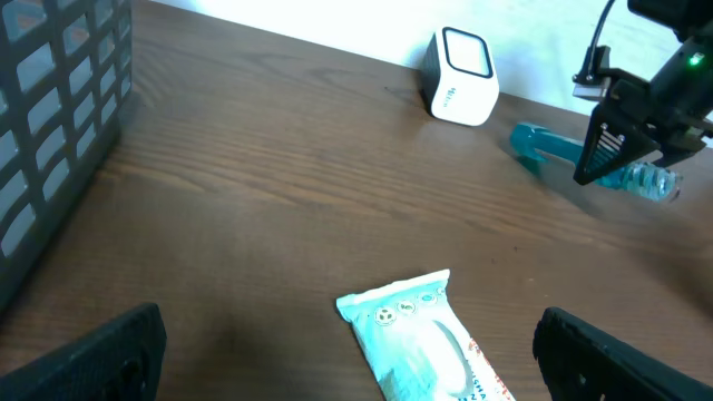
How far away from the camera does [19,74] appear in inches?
5.71

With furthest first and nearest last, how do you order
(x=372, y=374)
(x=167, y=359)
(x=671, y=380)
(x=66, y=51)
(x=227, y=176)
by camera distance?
(x=227, y=176) > (x=372, y=374) > (x=167, y=359) > (x=66, y=51) > (x=671, y=380)

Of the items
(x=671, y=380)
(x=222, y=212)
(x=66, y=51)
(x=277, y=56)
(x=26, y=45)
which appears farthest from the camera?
(x=277, y=56)

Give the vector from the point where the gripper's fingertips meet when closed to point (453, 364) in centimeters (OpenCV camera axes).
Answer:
(5.5, 5.9, 10.9)

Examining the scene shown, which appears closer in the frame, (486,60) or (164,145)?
(164,145)

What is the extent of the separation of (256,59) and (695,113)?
462 mm

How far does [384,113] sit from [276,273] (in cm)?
27.7

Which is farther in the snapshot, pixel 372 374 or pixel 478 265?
pixel 478 265

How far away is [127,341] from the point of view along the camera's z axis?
0.08 meters

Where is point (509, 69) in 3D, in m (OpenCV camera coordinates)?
(0.255, -0.225, 0.612)

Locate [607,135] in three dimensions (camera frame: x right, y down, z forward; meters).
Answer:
(0.249, -0.066, 0.359)

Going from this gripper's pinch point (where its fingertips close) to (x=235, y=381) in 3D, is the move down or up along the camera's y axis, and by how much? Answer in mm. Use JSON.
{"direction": "down", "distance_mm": 66}

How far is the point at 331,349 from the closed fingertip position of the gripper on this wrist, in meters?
0.15

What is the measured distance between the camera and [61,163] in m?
0.20

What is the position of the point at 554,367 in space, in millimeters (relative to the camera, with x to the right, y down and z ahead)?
(48, 40, 88)

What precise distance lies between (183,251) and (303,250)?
8.3cm

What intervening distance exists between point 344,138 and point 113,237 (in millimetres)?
234

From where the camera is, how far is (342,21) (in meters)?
0.53

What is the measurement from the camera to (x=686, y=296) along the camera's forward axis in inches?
14.99

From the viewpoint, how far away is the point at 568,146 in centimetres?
41.9

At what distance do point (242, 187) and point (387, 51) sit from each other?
377mm

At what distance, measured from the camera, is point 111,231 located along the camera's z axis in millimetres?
239

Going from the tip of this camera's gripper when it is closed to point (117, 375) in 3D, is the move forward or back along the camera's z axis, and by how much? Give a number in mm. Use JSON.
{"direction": "back", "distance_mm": 18}

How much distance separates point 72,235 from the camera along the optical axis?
0.753 ft

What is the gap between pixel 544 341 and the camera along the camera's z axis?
0.09 m

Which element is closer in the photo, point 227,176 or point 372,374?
point 372,374

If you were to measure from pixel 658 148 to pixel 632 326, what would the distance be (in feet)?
0.54
